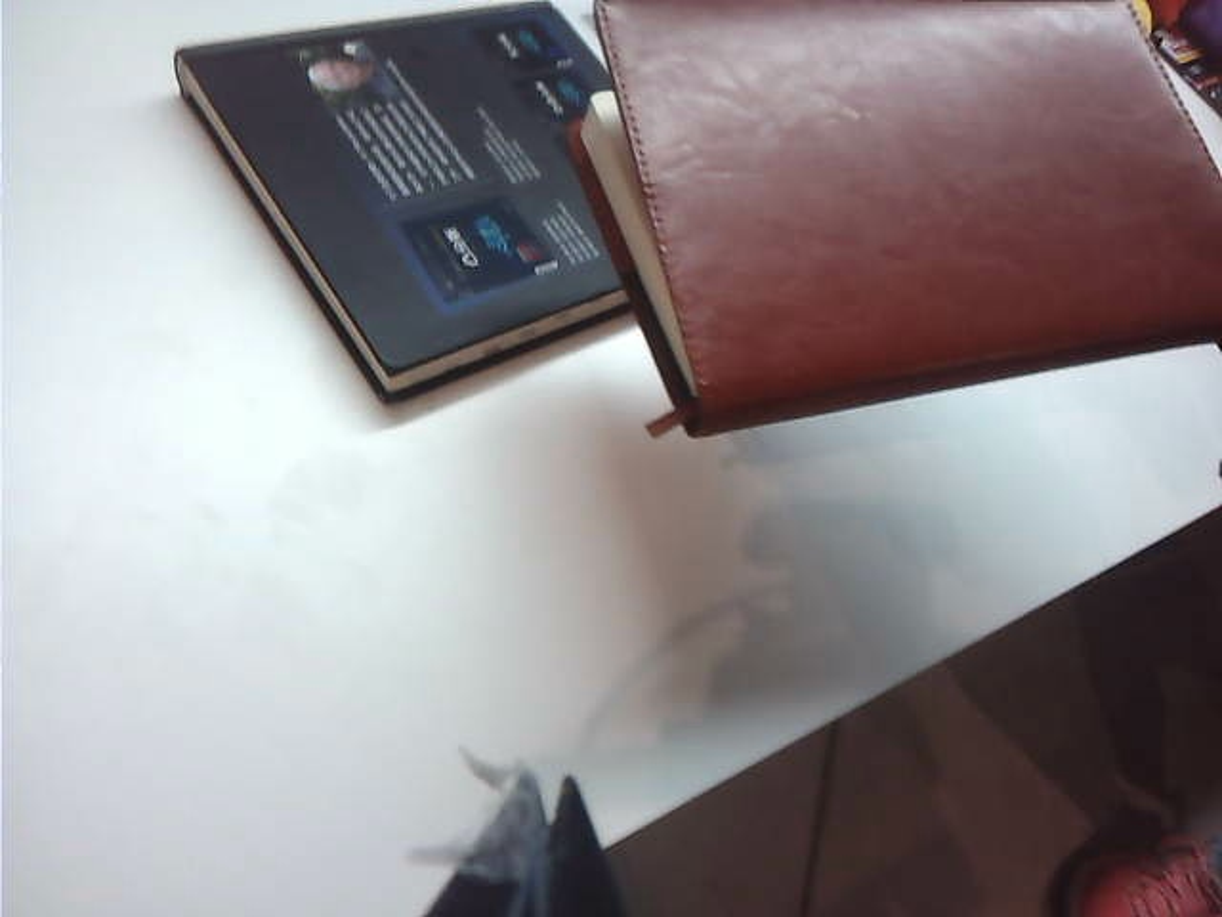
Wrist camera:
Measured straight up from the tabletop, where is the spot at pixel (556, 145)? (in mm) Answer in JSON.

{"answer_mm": 24}

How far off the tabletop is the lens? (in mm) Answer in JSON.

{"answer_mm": 304}

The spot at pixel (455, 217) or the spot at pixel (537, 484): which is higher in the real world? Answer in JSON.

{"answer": "spot at pixel (455, 217)"}

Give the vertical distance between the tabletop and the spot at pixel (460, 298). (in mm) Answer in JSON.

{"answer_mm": 24}

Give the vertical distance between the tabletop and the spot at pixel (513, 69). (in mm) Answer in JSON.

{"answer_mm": 24}

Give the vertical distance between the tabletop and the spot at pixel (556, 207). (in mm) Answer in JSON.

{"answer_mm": 24}

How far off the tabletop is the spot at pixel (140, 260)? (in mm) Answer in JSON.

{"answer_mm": 0}

